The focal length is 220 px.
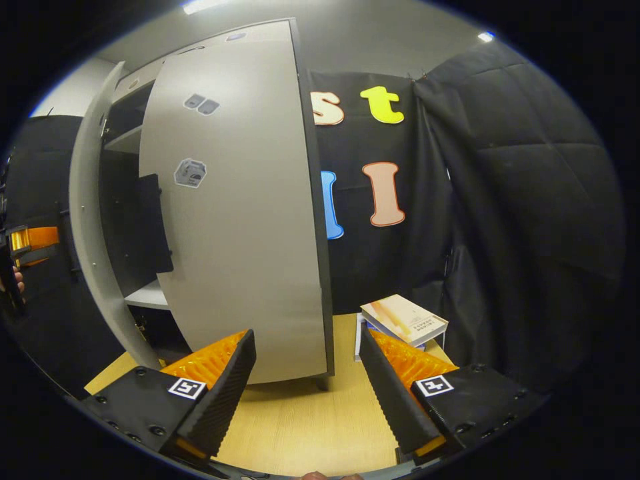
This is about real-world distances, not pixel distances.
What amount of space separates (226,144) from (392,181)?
769 millimetres

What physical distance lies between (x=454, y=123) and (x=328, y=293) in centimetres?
91.9

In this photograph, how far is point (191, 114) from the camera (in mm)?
200

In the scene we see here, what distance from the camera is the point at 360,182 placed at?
32.55 inches

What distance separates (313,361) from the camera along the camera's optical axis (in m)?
0.33

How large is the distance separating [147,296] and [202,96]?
519 millimetres

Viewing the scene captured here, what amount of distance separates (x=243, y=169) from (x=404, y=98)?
42.91 inches

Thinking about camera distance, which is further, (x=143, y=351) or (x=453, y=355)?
(x=453, y=355)

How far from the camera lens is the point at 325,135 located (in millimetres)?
788

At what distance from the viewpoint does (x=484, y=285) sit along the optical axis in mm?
636

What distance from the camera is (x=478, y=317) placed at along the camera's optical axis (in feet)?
2.08

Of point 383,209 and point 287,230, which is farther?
point 383,209

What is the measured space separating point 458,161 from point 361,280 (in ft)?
2.37

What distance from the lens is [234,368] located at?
0.09 m

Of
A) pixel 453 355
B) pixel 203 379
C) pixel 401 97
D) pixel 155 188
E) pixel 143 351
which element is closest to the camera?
pixel 203 379

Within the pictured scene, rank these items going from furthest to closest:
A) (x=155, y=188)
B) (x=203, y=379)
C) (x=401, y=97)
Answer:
(x=401, y=97) > (x=155, y=188) > (x=203, y=379)

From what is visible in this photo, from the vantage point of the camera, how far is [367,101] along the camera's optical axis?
0.80m

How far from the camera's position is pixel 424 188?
2.804ft

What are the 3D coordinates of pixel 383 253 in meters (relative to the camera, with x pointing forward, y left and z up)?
(0.876, -0.274, -0.062)

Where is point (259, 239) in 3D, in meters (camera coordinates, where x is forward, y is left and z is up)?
(0.265, 0.078, 0.002)

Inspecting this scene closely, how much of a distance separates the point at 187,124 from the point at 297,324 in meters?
0.37

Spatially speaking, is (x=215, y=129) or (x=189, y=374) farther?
(x=215, y=129)

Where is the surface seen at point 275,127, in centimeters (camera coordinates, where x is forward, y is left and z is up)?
(23.8, 5.5, 16.8)
